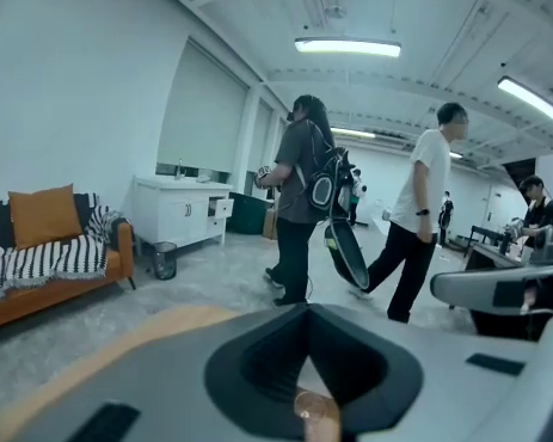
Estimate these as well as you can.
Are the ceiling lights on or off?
The ceiling lights are on.

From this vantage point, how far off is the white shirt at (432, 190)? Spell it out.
Three feet.

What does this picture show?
A wide-angle view of a bright indoor room where several people are standing or walking, with a sofa and a white cabinet along the left side and part of the gripper in the foreground.

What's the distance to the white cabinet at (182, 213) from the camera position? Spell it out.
Six feet.

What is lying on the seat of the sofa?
A black and white striped blanket is lying on the sofa seat.

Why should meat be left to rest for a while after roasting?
Resting helps the meat hold on to its juices when it is cut.

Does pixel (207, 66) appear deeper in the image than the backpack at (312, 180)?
Yes.

